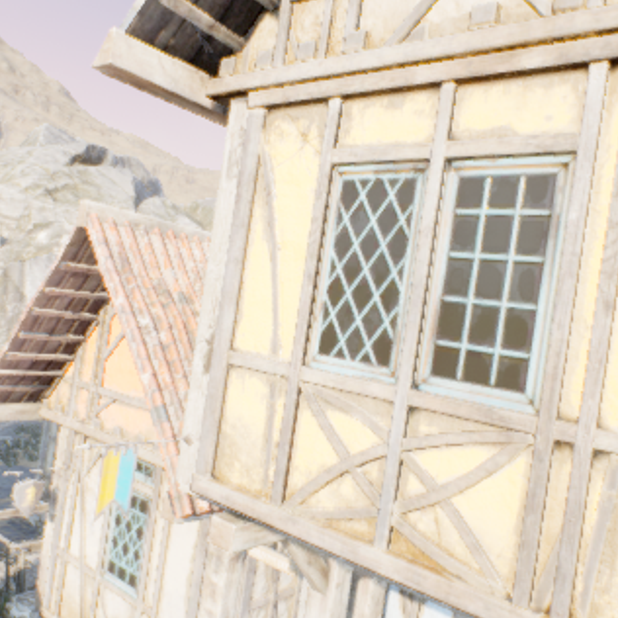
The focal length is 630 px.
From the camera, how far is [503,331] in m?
3.25

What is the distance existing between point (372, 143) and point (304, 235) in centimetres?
77

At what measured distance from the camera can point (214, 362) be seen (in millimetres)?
4705

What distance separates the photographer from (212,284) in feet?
16.1

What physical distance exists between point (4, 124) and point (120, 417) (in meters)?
79.0

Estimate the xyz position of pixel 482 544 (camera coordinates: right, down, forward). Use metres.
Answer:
(0.92, 1.25, 3.20)

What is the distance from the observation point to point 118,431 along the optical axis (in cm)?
849

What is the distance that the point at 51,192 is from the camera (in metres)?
42.8

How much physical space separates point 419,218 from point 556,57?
3.65 ft

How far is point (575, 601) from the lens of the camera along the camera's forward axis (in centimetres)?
283

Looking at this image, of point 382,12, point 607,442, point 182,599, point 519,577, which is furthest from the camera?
point 182,599

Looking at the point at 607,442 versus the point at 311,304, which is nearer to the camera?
the point at 607,442

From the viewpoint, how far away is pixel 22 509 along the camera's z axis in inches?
362

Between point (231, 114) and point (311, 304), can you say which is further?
point (231, 114)

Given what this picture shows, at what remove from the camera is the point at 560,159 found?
10.3 ft

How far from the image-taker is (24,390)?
953 centimetres

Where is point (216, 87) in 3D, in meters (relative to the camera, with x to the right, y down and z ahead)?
(-0.69, -1.70, 4.95)

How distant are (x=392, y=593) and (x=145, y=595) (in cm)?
373

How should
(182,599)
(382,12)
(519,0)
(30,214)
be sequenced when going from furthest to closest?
(30,214) → (182,599) → (382,12) → (519,0)

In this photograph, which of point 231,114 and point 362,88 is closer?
point 362,88

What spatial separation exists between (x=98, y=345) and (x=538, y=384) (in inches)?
284

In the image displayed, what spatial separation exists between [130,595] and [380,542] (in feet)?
19.6

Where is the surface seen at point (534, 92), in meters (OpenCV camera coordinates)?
(1.22, -1.15, 3.29)
